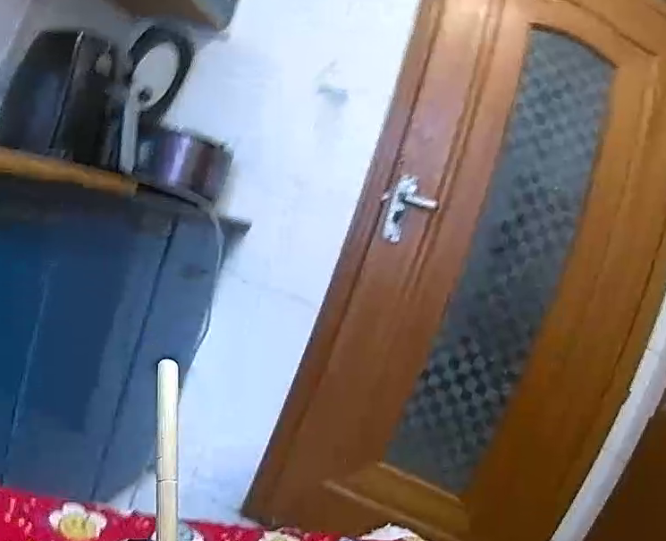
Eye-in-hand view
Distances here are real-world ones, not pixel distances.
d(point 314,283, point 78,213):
0.80 m
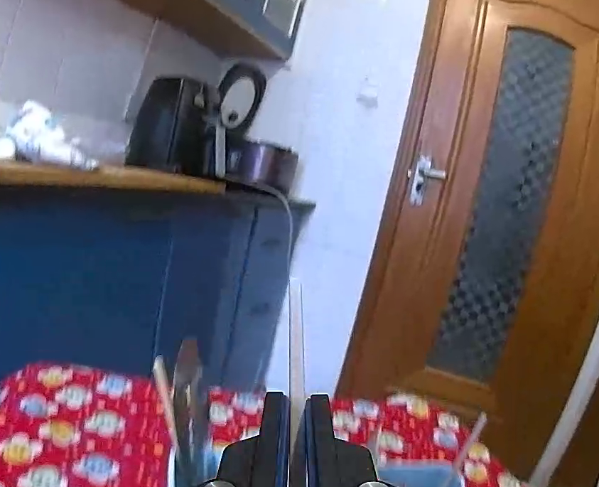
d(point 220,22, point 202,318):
0.92 m
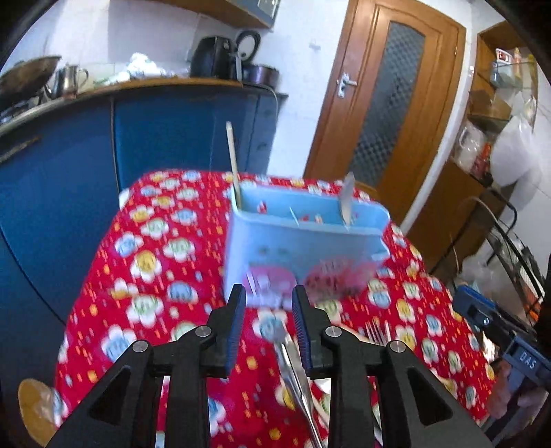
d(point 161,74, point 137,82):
0.10 m
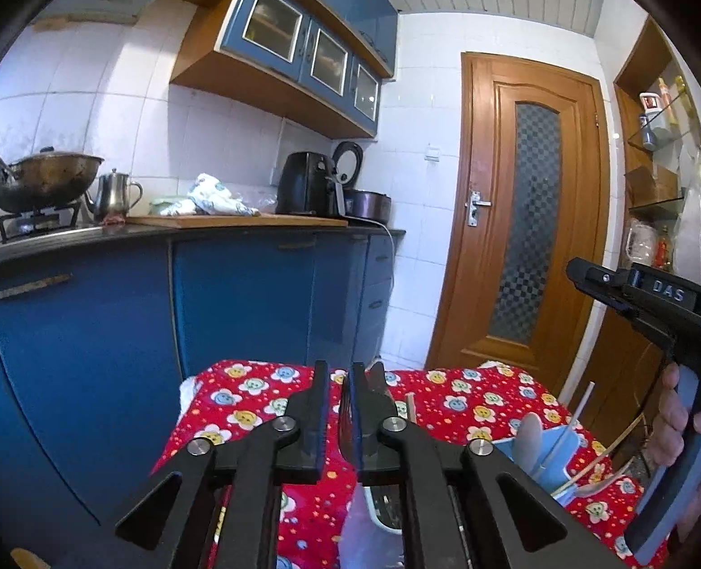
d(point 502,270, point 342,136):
1.16 m
